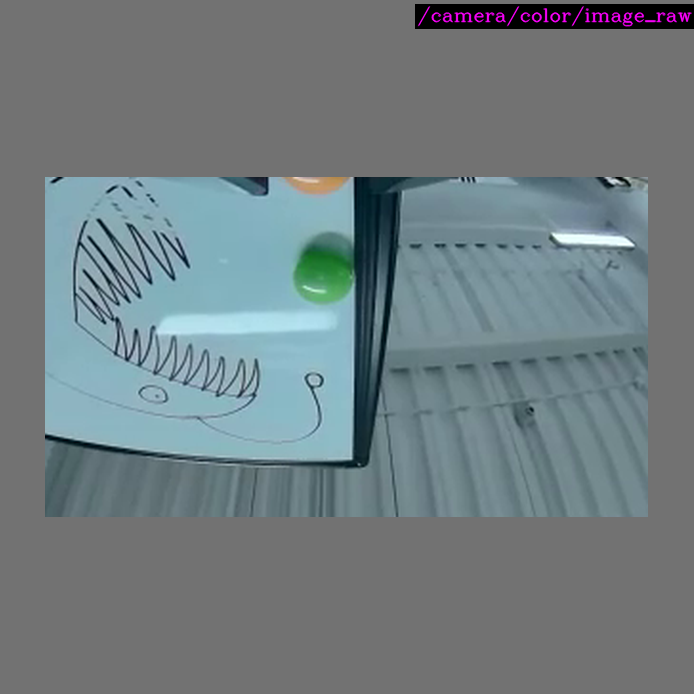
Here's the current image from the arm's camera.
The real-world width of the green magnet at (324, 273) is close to 29 mm.
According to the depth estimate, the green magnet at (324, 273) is 137 mm from the camera.
